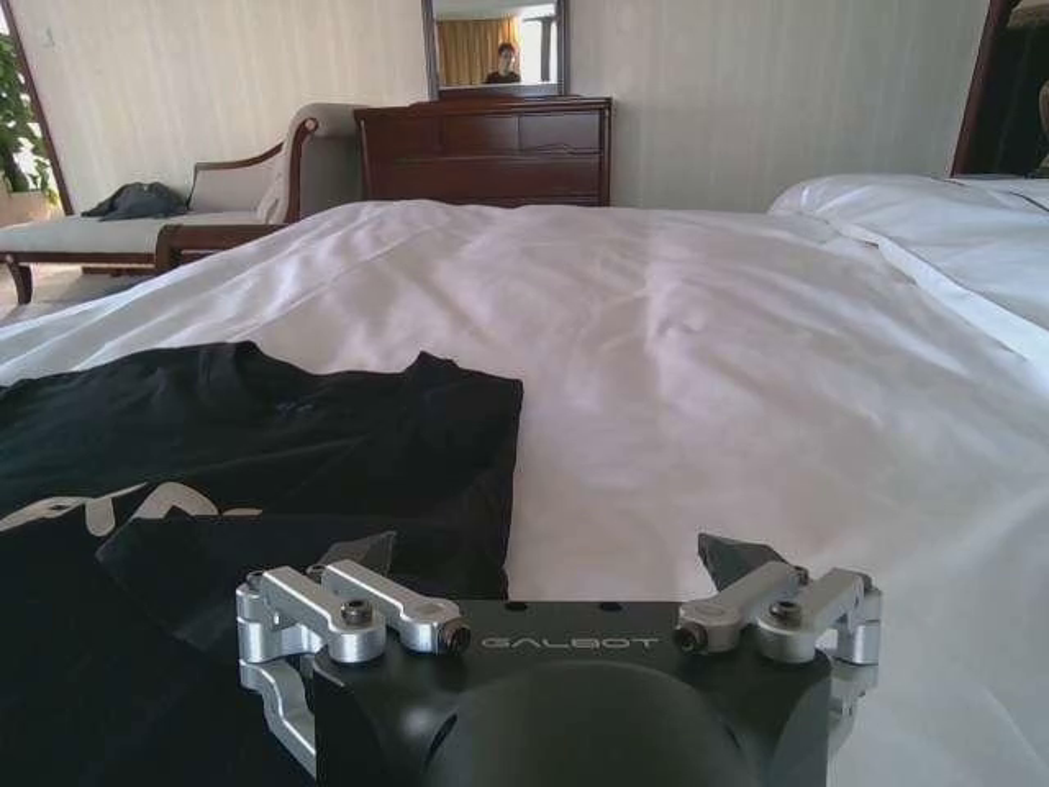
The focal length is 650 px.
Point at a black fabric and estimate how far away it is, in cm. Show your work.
Location: (136, 200)
Edge pixels: (100, 202), (181, 198)
Apparent size = √((181 − 100)² + (202 − 198)²) = 81 px
Real size ≈ 43.0 cm
Depth = focal length × real size ÷ apparent size = 650 × 43.0 ÷ 81 = 345.1 cm
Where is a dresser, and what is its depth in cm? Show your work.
Location: (479, 151)
Edge pixels: (363, 151), (608, 151)
Apparent size = 608 − 363 = 245 px
Real size ≈ 113.9 cm
Depth = focal length × real size ÷ apparent size = 650 × 113.9 ÷ 245 = 302.2 cm
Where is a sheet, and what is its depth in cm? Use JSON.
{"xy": [748, 377], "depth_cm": 50.1}
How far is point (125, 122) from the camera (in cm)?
363.4
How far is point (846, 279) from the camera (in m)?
0.757
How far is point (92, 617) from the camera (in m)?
0.272
